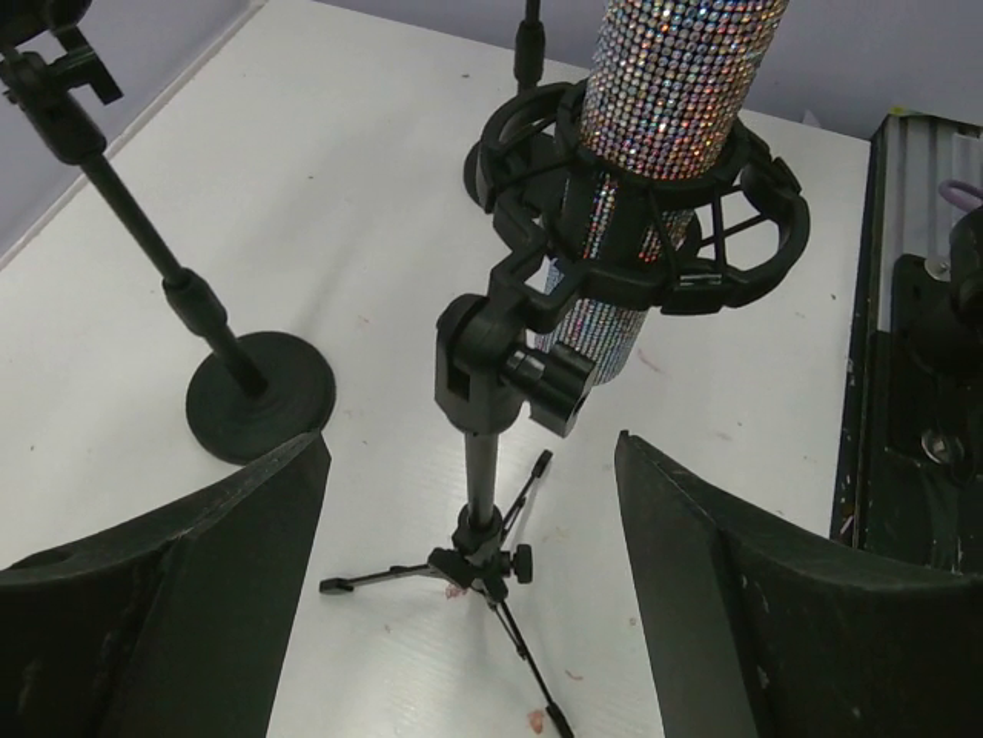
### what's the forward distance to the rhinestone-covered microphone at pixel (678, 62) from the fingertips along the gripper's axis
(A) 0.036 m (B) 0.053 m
B

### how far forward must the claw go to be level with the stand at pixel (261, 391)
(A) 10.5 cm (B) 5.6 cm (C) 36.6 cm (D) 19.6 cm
D

